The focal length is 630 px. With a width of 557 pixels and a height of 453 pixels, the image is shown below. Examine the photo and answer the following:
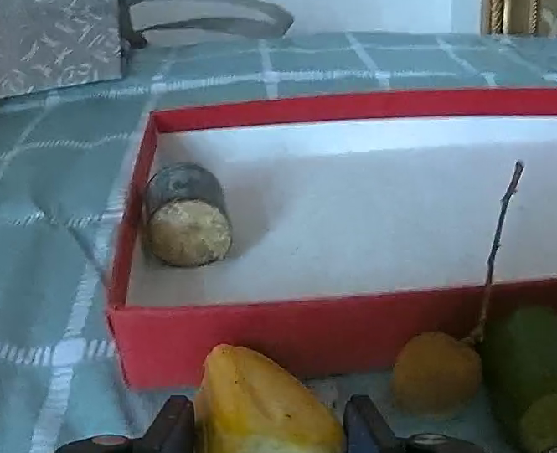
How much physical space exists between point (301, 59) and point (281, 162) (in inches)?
9.38

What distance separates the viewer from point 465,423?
0.182 metres

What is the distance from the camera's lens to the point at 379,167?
34.0 cm

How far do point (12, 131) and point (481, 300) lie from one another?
1.222 feet

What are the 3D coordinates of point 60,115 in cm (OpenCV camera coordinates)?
(-16.6, -8.7, 45.8)

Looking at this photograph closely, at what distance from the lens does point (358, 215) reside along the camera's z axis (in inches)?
11.59

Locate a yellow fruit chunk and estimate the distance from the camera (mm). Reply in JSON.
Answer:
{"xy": [263, 443], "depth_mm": 125}

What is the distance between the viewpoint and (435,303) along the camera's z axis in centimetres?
18.5

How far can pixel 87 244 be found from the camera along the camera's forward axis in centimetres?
28.6

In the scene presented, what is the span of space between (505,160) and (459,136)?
33mm

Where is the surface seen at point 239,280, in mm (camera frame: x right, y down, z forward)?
(-16, 21, 252)

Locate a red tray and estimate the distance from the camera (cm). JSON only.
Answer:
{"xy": [443, 319], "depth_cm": 18.8}

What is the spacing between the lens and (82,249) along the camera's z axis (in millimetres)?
281

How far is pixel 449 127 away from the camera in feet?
1.198

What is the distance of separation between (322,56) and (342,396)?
422 mm

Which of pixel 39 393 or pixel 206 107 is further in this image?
pixel 206 107

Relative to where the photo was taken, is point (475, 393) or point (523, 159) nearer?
point (475, 393)

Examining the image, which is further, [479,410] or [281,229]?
[281,229]

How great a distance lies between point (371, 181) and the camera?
326 millimetres
